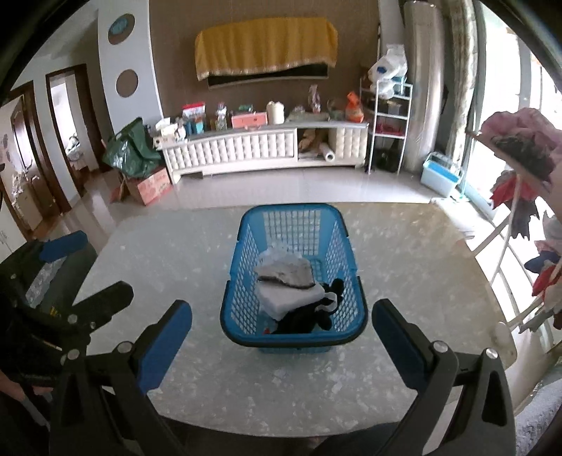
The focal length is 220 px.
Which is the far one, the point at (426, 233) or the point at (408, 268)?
I think the point at (426, 233).
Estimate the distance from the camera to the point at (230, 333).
Close to 23.1 cm.
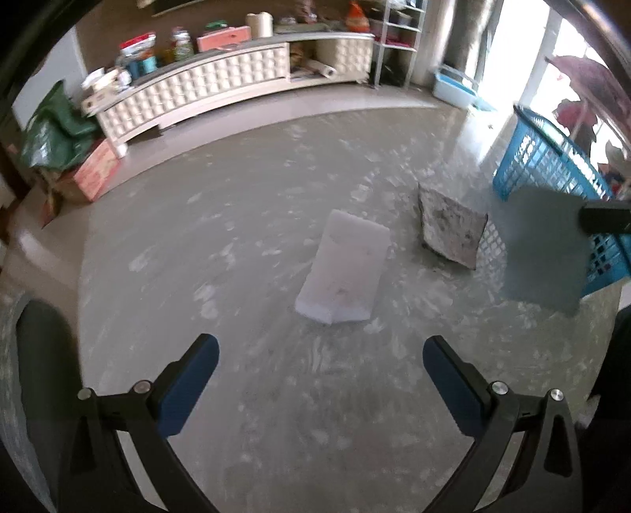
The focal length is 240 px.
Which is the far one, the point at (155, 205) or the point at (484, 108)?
I think the point at (484, 108).
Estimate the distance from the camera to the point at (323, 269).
Close to 20.0 cm.
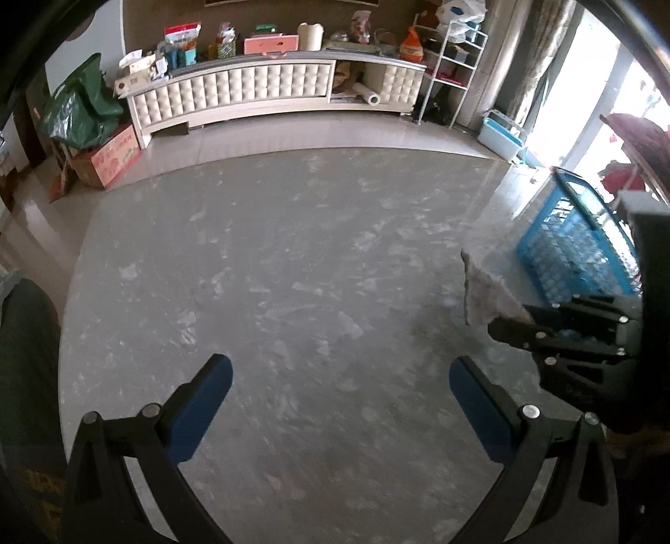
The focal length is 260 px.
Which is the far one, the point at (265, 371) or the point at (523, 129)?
I think the point at (523, 129).
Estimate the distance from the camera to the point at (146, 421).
Close to 5.5 cm.
